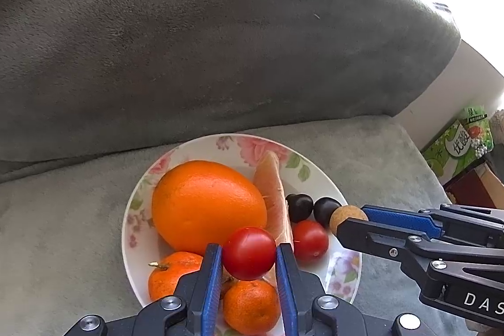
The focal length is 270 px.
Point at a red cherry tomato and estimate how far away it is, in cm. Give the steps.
Location: (248, 253)
Opposite edges: (222, 254), (276, 254)
Span in the image = 276 - 222 = 54 px
True span ≈ 2.4 cm
Distance from the camera = focal length × true span / span in the image = 270 × 2.4 / 54 = 12.0 cm
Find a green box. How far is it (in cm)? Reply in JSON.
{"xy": [459, 144], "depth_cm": 55.7}
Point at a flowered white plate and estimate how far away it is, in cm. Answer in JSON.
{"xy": [336, 272], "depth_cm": 19.7}
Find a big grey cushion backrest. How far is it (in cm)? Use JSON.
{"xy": [166, 34], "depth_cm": 14.4}
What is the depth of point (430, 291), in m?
0.087
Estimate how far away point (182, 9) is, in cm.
13.3
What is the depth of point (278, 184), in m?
0.204
